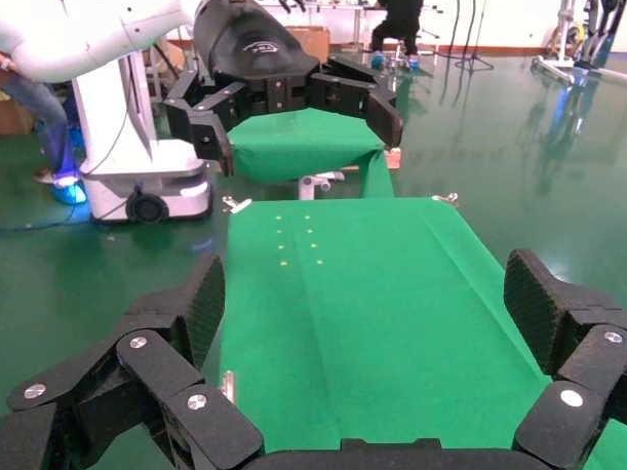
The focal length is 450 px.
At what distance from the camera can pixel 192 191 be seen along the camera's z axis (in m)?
2.096

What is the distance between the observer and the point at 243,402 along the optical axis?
1.999 ft

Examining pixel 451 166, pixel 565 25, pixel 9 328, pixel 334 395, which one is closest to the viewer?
pixel 334 395

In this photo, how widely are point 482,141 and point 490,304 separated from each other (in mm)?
2491

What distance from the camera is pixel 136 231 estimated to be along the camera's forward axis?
2.063m

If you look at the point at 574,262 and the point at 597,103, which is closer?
the point at 574,262

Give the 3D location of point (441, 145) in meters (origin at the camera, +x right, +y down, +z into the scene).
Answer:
(0.854, -0.596, 2.930)

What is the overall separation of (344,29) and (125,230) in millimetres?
3240

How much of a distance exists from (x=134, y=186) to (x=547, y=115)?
3.012 m

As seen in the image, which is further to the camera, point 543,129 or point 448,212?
point 543,129

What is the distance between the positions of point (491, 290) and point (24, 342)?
4.870ft

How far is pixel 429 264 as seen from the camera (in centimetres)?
86.1

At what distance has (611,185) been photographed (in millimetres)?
2417

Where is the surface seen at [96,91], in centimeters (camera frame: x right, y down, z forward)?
(-87.3, -58.0, 185.4)

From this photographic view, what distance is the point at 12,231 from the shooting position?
2095 mm

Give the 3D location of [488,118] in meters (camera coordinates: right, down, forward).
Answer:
(1.342, -0.889, 3.343)

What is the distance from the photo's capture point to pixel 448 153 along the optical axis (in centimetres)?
282.4

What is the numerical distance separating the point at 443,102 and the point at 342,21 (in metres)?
1.399

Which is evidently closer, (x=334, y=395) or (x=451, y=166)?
(x=334, y=395)

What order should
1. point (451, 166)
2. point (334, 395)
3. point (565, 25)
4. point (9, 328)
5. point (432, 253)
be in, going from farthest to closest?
point (565, 25)
point (451, 166)
point (9, 328)
point (432, 253)
point (334, 395)

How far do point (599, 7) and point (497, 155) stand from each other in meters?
2.714

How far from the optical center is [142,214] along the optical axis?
6.899ft

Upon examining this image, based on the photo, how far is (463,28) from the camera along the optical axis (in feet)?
15.460
